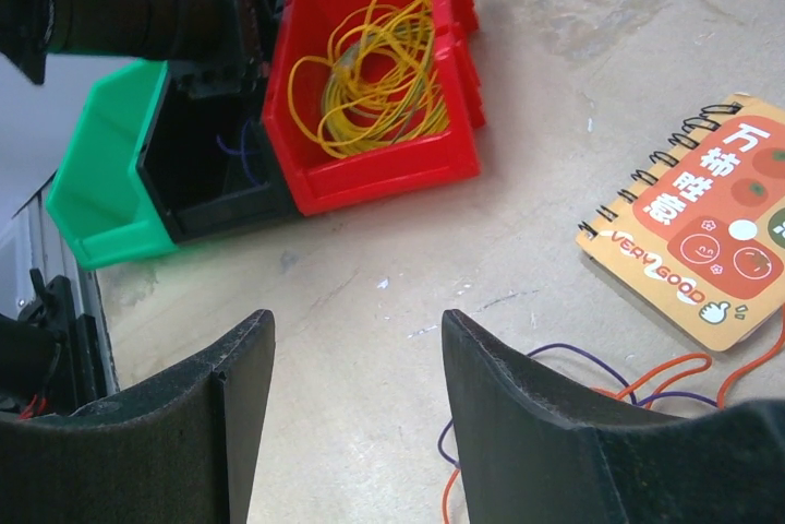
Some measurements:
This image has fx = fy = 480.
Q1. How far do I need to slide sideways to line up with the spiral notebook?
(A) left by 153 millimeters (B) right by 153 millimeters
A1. B

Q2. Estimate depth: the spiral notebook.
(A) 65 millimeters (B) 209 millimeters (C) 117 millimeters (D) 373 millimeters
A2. B

